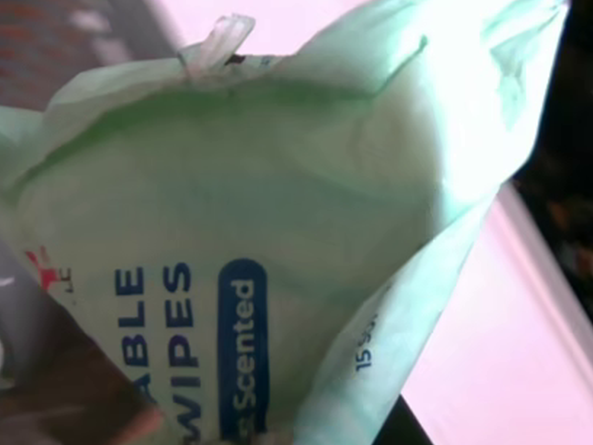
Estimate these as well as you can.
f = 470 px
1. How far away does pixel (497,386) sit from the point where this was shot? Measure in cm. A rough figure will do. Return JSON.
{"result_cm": 59}
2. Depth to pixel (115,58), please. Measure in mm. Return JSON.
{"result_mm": 364}
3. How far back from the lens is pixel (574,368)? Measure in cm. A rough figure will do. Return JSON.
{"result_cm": 54}
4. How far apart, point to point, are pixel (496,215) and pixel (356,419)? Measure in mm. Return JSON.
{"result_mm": 493}
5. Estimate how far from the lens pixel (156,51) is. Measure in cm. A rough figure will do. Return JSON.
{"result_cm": 35}
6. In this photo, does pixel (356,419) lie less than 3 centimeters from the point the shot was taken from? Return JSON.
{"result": false}
